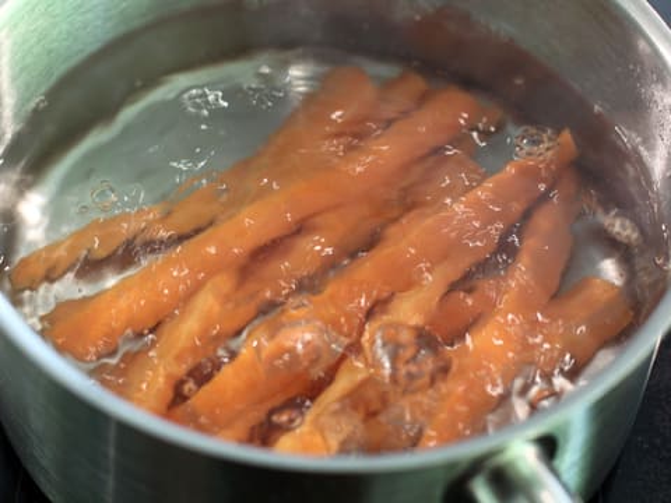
How far away from the viewer does the carrot @ (253, 231) sit? I need it in millimeters. Return JSON. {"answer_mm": 406}
